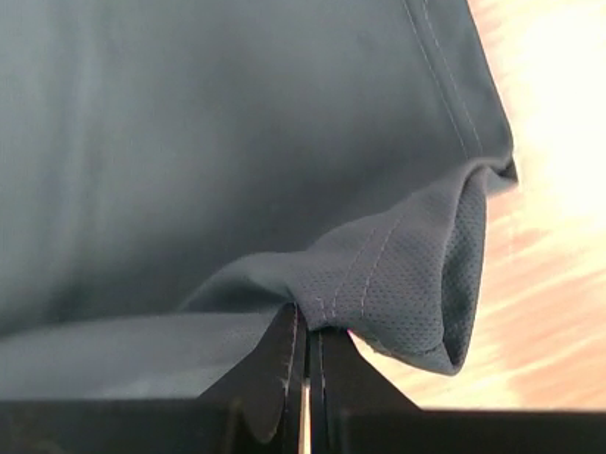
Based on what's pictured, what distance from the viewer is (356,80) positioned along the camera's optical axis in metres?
0.225

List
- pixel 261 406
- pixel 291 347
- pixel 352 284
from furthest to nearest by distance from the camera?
pixel 352 284 → pixel 291 347 → pixel 261 406

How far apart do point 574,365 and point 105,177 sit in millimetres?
220

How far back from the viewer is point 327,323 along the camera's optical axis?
12.6 centimetres

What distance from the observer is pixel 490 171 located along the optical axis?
0.727 feet

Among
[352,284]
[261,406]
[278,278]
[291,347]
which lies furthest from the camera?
[278,278]

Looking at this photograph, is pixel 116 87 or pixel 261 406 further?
pixel 116 87

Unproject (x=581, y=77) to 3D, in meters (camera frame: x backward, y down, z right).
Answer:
(-0.214, -0.056, 0.105)

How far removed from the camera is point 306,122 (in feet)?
0.762

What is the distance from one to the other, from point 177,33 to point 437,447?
0.733 feet

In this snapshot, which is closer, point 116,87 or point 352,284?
point 352,284

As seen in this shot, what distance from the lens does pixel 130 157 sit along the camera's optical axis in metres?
0.246

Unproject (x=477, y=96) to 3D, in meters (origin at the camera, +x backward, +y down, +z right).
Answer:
(-0.221, -0.050, 0.067)

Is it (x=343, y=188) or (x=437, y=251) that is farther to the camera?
(x=343, y=188)

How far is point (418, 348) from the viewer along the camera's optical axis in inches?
5.24

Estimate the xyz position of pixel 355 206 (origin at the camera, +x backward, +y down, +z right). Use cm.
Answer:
(-23.9, -0.8, 2.2)

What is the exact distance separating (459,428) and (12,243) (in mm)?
271

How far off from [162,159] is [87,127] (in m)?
0.034

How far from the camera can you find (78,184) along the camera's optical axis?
0.253 m

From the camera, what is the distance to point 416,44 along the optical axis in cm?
21.9

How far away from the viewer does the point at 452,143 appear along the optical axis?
227 mm

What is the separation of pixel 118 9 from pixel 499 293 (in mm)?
193

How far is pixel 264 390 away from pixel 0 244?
222mm
